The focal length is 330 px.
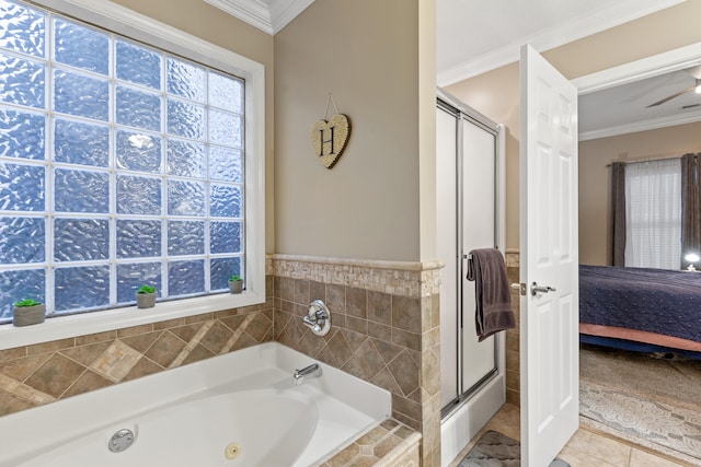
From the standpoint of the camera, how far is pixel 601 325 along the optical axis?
317cm

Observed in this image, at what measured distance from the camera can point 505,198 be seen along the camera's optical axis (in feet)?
7.63

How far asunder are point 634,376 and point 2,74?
4.36 meters

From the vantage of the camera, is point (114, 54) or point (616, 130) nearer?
point (114, 54)

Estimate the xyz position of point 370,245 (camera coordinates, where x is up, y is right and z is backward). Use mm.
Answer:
(-53, 89, -1459)

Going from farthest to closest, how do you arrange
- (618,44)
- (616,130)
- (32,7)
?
(616,130), (618,44), (32,7)

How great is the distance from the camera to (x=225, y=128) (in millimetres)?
1896

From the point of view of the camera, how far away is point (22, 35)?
132 centimetres

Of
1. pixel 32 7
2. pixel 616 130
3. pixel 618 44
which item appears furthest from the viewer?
pixel 616 130

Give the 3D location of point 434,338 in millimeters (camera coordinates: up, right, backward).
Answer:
(-428, 341, -1349)

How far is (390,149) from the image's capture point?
1380mm

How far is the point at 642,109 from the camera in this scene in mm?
4195

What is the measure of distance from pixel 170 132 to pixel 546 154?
191cm

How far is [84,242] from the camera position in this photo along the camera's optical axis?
1.45 metres

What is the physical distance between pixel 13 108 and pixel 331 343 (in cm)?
162

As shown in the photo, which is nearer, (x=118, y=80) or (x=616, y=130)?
(x=118, y=80)

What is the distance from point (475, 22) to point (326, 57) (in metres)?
1.10

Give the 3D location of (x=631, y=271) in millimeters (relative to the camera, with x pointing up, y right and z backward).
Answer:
(-439, 3214, -3791)

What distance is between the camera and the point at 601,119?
4625 millimetres

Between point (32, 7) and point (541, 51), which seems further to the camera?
point (541, 51)

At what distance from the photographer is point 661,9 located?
5.98 feet

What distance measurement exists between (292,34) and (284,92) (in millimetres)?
307

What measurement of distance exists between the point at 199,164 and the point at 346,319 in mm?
1142
